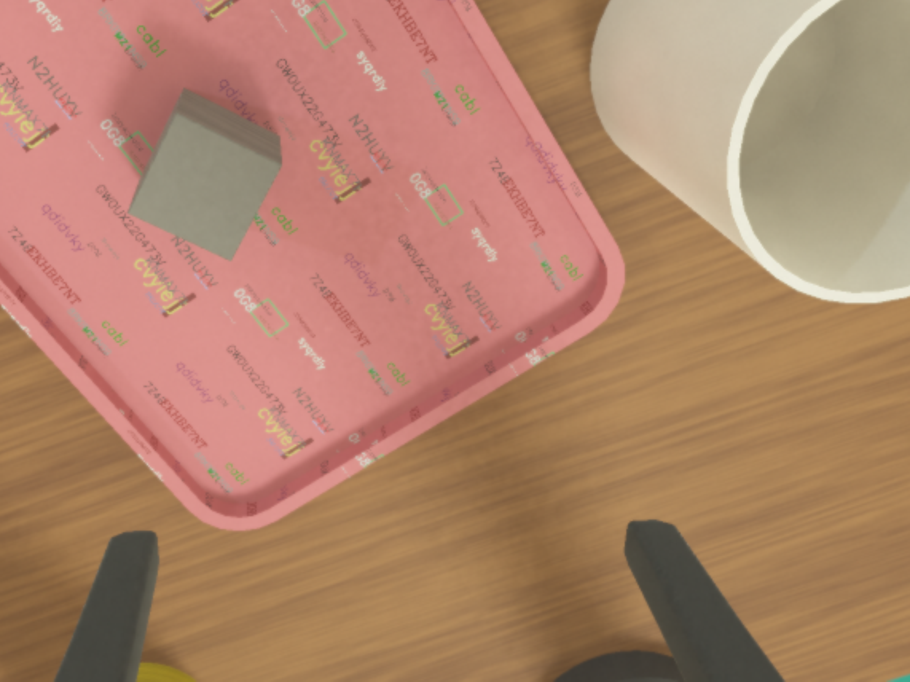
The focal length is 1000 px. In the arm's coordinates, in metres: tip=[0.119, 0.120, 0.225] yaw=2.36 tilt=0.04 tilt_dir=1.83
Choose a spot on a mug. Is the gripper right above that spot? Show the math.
Mug: at (839, 112)
Going straight down, the gripper lands at: (301, 78)
Gap right in the picture ≈ 0.187 m
Gap up in the picture ≈ -0.012 m
Picture right, in the arm's axes = (cos(yaw), sin(yaw)) = (cos(2.36), sin(2.36)) = (-0.710, 0.704)
Picture up, in the arm's axes = (-sin(yaw), cos(yaw)) = (-0.704, -0.710)
Move = gap right * picture right + gap up * picture up = 0.187 * (-0.710, 0.704) + (-0.012) * (-0.704, -0.710) = (-0.124, 0.140) m
New position = tip + move = (0.119, 0.120) + (-0.124, 0.140) = (-0.005, 0.260) m
Distance to move = sqrt((-0.124)^2 + 0.140^2) = 0.187 m
Lined up (within 0.02 m)? 0.187 >= 0.02, so no
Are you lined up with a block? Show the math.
Block: at (207, 176)
Going straight down, the gripper lands at: (301, 78)
Gap right in the picture ≈ -0.032 m
Gap up in the picture ≈ -0.023 m
Picture right, in the arm's axes = (cos(yaw), sin(yaw)) = (cos(2.36), sin(2.36)) = (-0.710, 0.704)
Picture up, in the arm's axes = (-sin(yaw), cos(yaw)) = (-0.704, -0.710)
Move = gap right * picture right + gap up * picture up = -0.032 * (-0.710, 0.704) + (-0.023) * (-0.704, -0.710) = (0.039, -0.006) m
New position = tip + move = (0.119, 0.120) + (0.039, -0.006) = (0.158, 0.114) m
Distance to move = sqrt(0.039^2 + (-0.006)^2) = 0.039 m
Lined up (within 0.02 m)? 0.039 >= 0.02, so no
